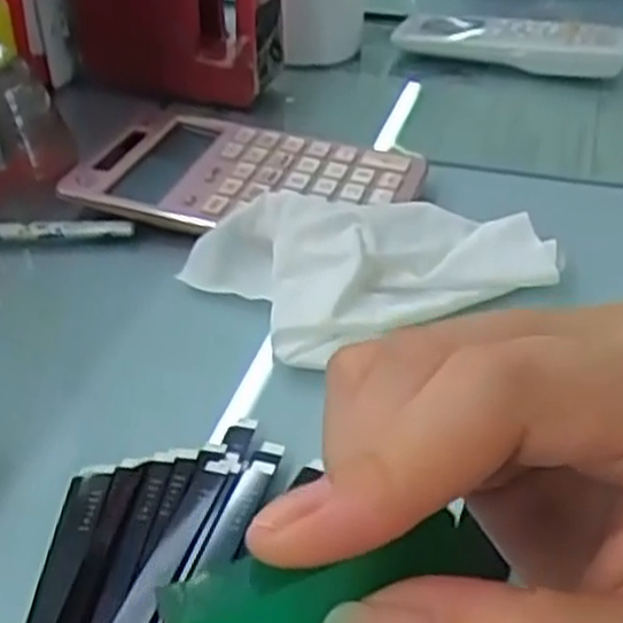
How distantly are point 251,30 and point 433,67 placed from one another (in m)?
0.16

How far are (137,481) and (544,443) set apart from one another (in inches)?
7.82

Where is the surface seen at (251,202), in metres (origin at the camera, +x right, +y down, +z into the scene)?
(-0.030, -0.055, 0.445)

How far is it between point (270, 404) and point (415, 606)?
213 millimetres

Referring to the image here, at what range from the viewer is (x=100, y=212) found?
0.45 metres

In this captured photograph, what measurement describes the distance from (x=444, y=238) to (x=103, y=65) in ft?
1.00

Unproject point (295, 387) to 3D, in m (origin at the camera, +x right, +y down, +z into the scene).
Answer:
(-0.007, 0.031, 0.360)

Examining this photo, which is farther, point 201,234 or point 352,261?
point 201,234

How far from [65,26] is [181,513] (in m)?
0.40

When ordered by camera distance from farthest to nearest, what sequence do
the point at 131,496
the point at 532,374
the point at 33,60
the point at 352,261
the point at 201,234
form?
the point at 33,60, the point at 201,234, the point at 352,261, the point at 131,496, the point at 532,374

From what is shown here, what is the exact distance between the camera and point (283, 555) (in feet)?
0.44

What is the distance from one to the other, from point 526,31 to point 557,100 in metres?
0.05

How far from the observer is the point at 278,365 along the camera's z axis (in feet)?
1.20

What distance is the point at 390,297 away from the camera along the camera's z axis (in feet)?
1.31

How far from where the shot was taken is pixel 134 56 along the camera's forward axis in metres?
0.59

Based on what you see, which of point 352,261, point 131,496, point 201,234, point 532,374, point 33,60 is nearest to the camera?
point 532,374

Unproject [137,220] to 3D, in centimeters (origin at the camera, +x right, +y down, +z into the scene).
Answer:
(-8.9, -4.6, 45.1)

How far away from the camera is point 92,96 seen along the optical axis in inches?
24.18

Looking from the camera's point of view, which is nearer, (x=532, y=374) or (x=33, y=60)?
(x=532, y=374)

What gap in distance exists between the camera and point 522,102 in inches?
24.02

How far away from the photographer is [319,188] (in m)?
0.47

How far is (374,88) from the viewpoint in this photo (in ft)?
2.13
